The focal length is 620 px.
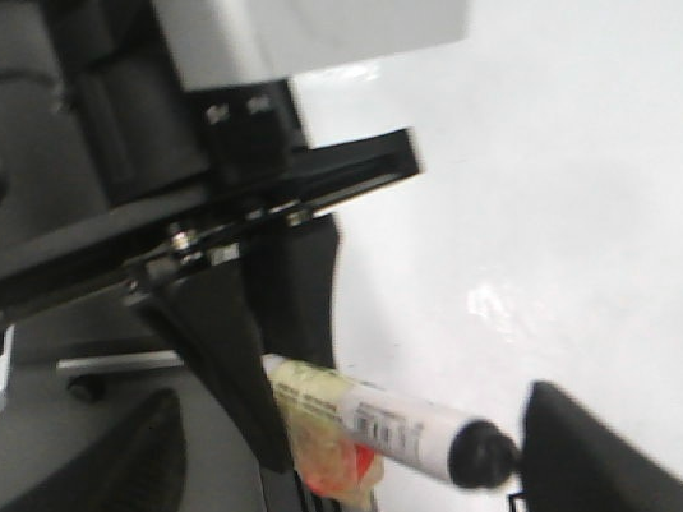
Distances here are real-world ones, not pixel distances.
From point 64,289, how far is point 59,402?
1269 millimetres

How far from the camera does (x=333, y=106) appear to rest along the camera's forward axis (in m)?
0.531

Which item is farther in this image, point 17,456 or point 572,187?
point 17,456

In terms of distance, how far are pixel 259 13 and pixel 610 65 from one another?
0.324 meters

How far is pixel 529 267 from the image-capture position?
354 mm

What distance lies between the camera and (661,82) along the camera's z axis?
1.169ft

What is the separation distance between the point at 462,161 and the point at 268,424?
0.277 m

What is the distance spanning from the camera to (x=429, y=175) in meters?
0.432

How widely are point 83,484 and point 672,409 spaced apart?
271 millimetres

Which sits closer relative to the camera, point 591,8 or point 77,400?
point 591,8

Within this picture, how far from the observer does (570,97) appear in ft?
1.278

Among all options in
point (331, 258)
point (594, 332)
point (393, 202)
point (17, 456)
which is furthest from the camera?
point (17, 456)

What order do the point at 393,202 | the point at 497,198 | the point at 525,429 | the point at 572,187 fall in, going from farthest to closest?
the point at 393,202, the point at 497,198, the point at 572,187, the point at 525,429

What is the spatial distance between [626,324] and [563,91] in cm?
16.4

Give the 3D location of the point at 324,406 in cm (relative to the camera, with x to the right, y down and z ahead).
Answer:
(-0.5, 4.1, 17.1)

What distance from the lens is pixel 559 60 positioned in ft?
1.337

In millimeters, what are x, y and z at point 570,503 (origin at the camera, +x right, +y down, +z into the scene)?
(33, 36, 90)

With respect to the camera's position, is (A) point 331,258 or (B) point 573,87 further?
(B) point 573,87

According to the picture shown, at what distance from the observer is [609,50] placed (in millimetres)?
387

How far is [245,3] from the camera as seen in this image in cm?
12.3

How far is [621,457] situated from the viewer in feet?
0.280

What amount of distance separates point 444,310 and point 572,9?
0.735 ft

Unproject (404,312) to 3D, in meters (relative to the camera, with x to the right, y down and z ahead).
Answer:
(0.039, 0.035, 0.391)
